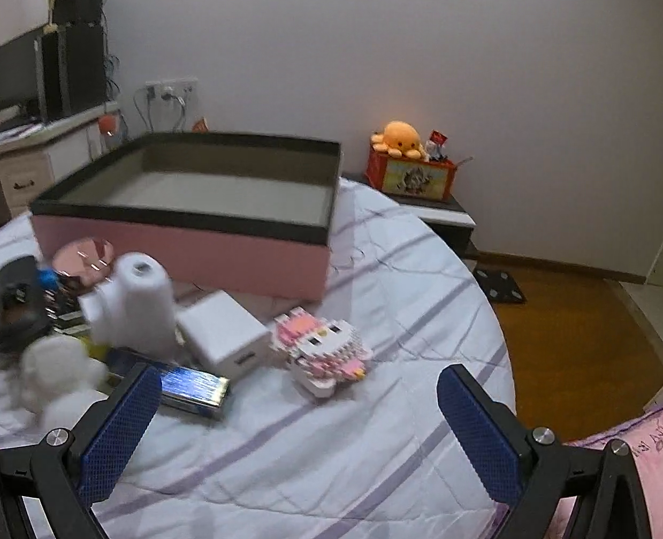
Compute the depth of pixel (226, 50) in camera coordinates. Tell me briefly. The range from the camera to pixel (226, 50) is 102.0cm.
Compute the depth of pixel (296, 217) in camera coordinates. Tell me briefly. The range from the camera to pixel (296, 217) is 32.3cm.
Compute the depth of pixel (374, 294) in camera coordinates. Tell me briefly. The range from the camera to pixel (374, 294) is 24.2cm.
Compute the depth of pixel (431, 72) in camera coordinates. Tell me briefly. The range from the camera to pixel (431, 72) is 112.4cm.
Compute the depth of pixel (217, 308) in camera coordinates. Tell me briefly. The range from the camera to pixel (217, 308) is 18.5cm.
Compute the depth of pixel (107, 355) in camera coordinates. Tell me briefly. The range from the camera to pixel (107, 355) is 14.9cm.
